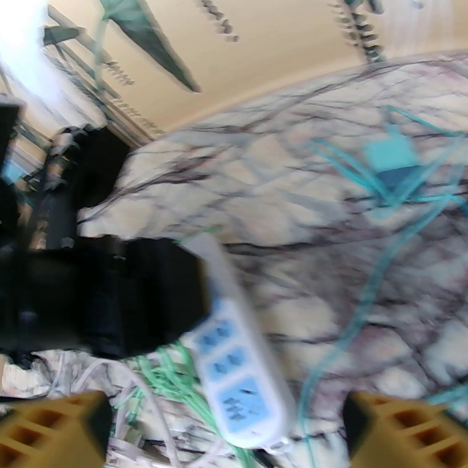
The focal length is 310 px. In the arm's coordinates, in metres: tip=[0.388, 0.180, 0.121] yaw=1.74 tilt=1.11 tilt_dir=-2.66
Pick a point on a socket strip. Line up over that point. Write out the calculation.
Socket strip: pixel (246, 389)
Going straight down, the gripper lands at: (331, 389)
Offset right in the picture ≈ -0.054 m
Offset up in the picture ≈ 0.005 m
Picture right, in the arm's axes = (cos(yaw), sin(yaw)) = (cos(1.74), sin(1.74)) = (-0.168, 0.986)
Picture up, in the arm's axes = (-sin(yaw), cos(yaw)) = (-0.986, -0.168)
Move = offset right × picture right + offset up × picture up = -0.054 × (-0.168, 0.986) + 0.005 × (-0.986, -0.168) = (0.004, -0.054) m
New position = tip + move = (0.388, 0.180) + (0.004, -0.054) = (0.392, 0.126) m
Distance to move = √(0.004² + (-0.054)²) = 0.054 m
Already lined up (within 0.02 m)? 0.054 ≥ 0.02, so no
